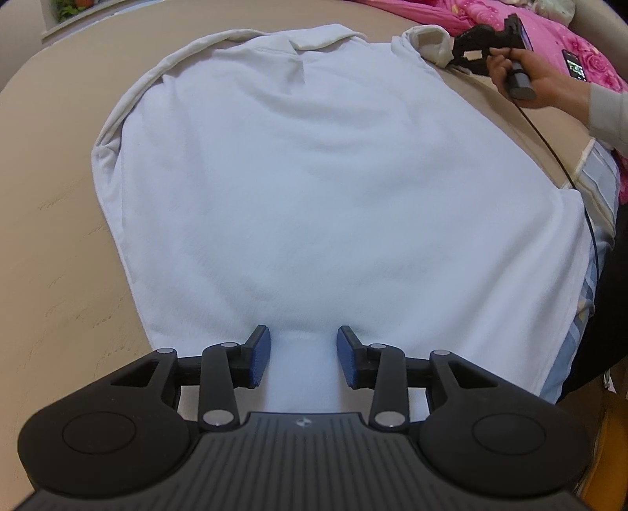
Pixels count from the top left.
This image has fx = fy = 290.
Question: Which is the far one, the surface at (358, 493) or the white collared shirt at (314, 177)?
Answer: My answer is the white collared shirt at (314, 177).

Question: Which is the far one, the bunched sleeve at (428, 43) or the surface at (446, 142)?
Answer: My answer is the bunched sleeve at (428, 43).

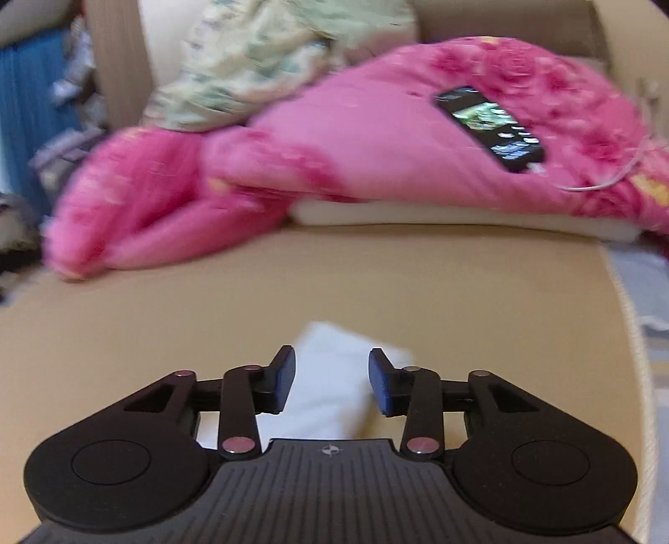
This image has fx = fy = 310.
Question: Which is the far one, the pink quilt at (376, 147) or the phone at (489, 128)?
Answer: My answer is the pink quilt.

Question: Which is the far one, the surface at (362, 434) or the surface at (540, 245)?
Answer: My answer is the surface at (540, 245).

